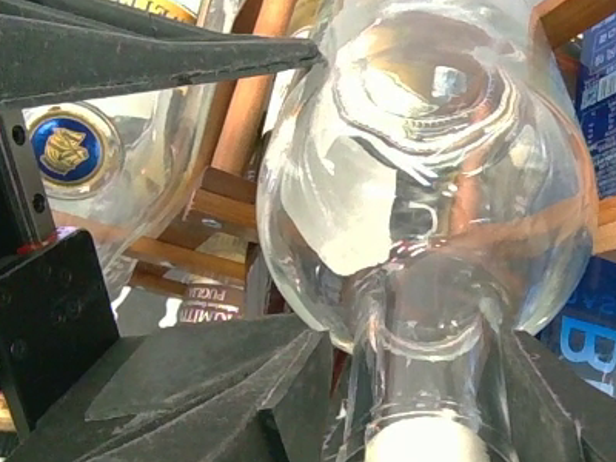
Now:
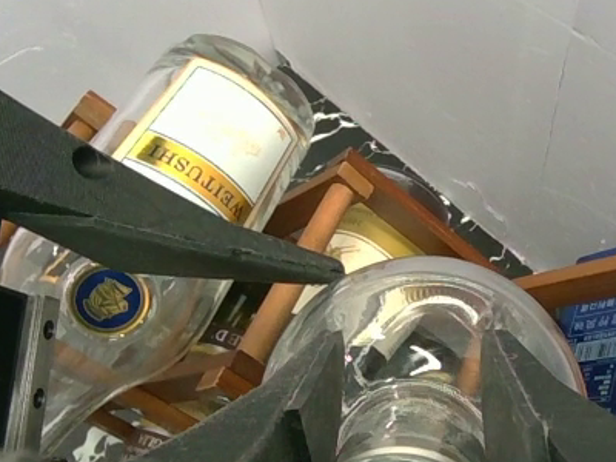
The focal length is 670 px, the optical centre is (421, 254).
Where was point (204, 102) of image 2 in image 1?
out of view
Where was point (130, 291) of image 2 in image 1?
[84, 136]
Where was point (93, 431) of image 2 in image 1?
[170, 302]
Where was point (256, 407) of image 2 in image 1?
on the gripper
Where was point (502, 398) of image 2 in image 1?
on the gripper
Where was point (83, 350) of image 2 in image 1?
[62, 208]
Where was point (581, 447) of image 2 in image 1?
on the gripper
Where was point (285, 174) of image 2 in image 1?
out of view
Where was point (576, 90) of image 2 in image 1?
out of view
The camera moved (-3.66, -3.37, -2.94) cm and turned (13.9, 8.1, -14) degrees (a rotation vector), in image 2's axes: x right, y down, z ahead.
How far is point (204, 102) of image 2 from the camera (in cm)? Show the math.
Same point in image 1: out of view, so can't triangulate
Estimated depth ≈ 30.0 cm
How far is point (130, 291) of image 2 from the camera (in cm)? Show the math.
Same point in image 1: (84, 136)
Lens distortion: small
With the camera's turn undone = (84, 136) rotated by (-13.9, -8.1, 14) degrees = (-10, 202)
Disparity in x = -10 - 130 = -140 px
Pixels from centre = -10 - 421 = -431 px
Depth = (focal length * move right - pixels from centre * move ahead) / disparity = (670 * (-3.66) - (-431) * (-2.94)) / (-140) = (-2452.2 - 1267.14) / (-140) = -3719.34 / (-140) = 26.6 cm
